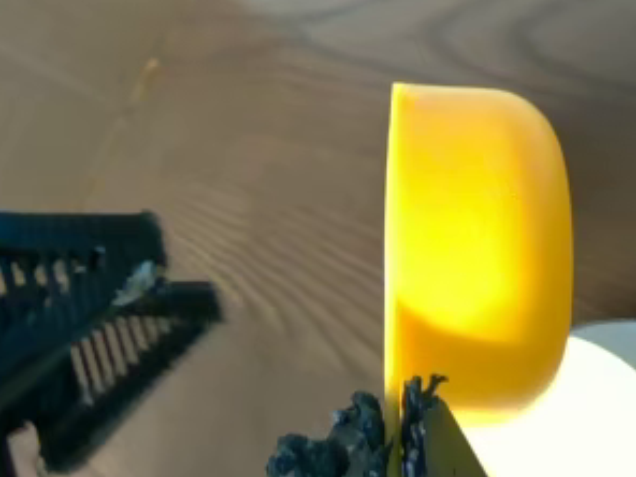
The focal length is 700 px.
Query: Which one is deeper in the image, the surface at <405, 327> or the surface at <276, 181>?
A: the surface at <276, 181>
B: the surface at <405, 327>
Result: A
Query: Can you tell how far the surface at <177, 353> is from the camera?
A: 0.150m
B: 0.407m
C: 0.248m
Result: C
Query: depth from camera for the surface at <117, 84>
A: 1.432m
B: 0.925m
Result: B
